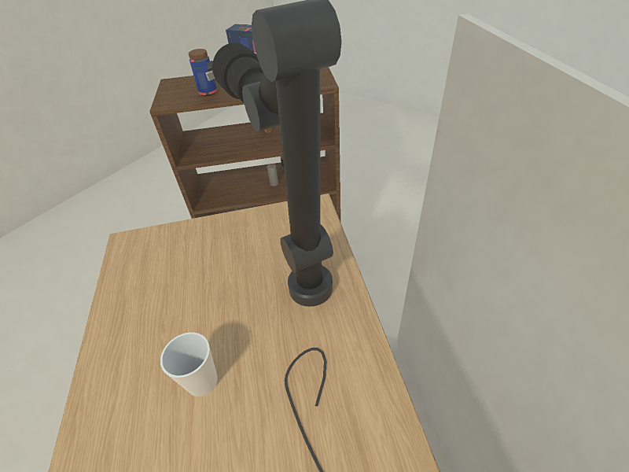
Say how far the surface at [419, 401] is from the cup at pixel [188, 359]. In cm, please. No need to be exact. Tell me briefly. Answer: 115 cm or so.
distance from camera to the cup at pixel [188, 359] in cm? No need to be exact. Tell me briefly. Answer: Somewhere near 63 cm.
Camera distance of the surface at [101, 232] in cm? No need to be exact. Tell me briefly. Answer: Roughly 231 cm.
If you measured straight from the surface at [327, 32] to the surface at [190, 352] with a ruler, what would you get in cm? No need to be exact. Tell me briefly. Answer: Looks like 52 cm.
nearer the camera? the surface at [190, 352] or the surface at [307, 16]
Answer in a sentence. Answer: The surface at [307, 16] sits closer.
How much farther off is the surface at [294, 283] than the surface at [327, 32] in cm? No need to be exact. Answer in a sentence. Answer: The surface at [294, 283] is 35 cm farther back.
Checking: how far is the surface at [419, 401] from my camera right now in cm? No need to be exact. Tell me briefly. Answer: About 148 cm from the camera.
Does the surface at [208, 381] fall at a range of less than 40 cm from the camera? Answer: No
